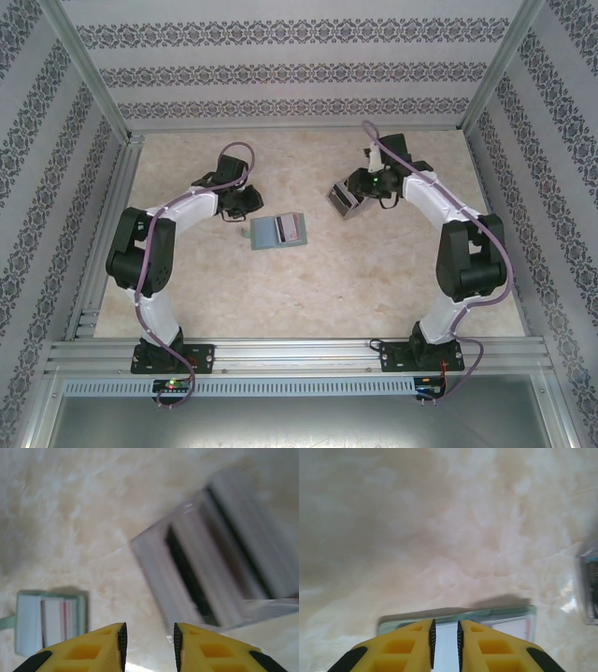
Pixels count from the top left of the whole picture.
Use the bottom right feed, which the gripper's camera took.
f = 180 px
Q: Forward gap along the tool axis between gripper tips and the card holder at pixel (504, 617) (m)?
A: roughly 0.057 m
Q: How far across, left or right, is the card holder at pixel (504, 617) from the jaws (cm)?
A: 5.2 cm to the right
